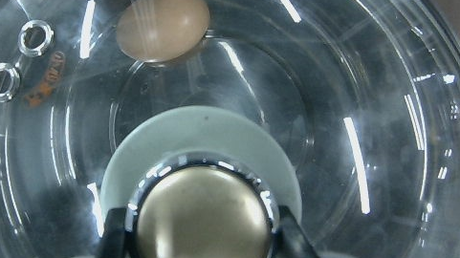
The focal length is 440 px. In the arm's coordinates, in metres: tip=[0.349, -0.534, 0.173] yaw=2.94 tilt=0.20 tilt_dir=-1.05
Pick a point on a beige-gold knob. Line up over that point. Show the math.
Beige-gold knob: at (204, 231)
Spot straight below the gripper: (197, 235)
Gap right in the picture ≈ 0.003 m
Gap up in the picture ≈ 0.008 m
Picture right, in the arm's axes = (cos(yaw), sin(yaw)) = (cos(2.94), sin(2.94)) = (-0.980, 0.200)
Picture up, in the arm's axes = (-sin(yaw), cos(yaw)) = (-0.200, -0.980)
Move = gap right * picture right + gap up * picture up = 0.003 * (-0.980, 0.200) + 0.008 * (-0.200, -0.980) = (-0.005, -0.007) m
Target = tip + move = (0.349, -0.534) + (-0.005, -0.007) = (0.344, -0.541) m
Length of the move = sqrt((-0.005)^2 + (-0.007)^2) = 0.009 m
Already lined up (within 0.02 m)? 0.009 < 0.02, so yes
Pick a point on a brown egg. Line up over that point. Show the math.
Brown egg: at (165, 23)
Spot straight below the gripper: (197, 235)
Gap right in the picture ≈ -0.023 m
Gap up in the picture ≈ 0.093 m
Picture right, in the arm's axes = (cos(yaw), sin(yaw)) = (cos(2.94), sin(2.94)) = (-0.980, 0.200)
Picture up, in the arm's axes = (-sin(yaw), cos(yaw)) = (-0.200, -0.980)
Move = gap right * picture right + gap up * picture up = -0.023 * (-0.980, 0.200) + 0.093 * (-0.200, -0.980) = (0.004, -0.096) m
Target = tip + move = (0.349, -0.534) + (0.004, -0.096) = (0.353, -0.630) m
Length of the move = sqrt(0.004^2 + (-0.096)^2) = 0.096 m
Already lined up (within 0.02 m)? 0.096 >= 0.02, so no
